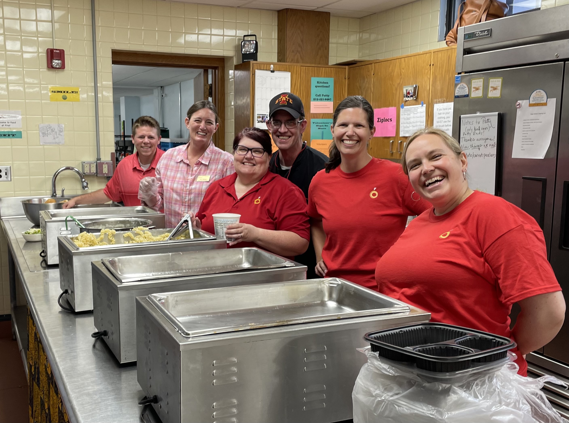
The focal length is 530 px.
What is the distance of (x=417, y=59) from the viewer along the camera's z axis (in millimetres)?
4039

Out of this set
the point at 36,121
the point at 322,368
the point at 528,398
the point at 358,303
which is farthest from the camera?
the point at 36,121

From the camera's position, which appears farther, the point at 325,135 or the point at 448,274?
the point at 325,135

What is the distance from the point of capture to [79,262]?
5.96 feet

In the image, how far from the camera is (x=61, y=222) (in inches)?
98.2

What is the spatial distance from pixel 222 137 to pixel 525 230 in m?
4.10

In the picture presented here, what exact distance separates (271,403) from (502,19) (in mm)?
2392

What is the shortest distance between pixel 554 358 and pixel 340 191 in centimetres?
139

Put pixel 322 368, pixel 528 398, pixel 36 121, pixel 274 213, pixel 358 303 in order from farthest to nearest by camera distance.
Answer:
pixel 36 121
pixel 274 213
pixel 358 303
pixel 322 368
pixel 528 398

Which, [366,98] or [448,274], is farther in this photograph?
[366,98]

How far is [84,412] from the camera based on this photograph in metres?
1.19

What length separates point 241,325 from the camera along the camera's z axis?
107cm

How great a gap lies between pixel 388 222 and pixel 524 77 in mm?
1152

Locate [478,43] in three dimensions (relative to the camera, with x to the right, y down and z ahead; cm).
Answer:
(103, -89, 282)

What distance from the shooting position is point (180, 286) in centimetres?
149

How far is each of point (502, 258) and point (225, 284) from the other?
30.1 inches

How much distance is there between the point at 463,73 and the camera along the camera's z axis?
292 centimetres

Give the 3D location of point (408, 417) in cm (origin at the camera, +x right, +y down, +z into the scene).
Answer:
(21, 34, 88)

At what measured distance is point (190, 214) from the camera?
92.4 inches

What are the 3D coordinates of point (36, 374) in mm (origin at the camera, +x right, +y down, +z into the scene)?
(-1046, 688, 2223)

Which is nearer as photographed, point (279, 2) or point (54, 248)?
point (54, 248)

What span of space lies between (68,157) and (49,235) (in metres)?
2.14

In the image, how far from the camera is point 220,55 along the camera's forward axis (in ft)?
15.8
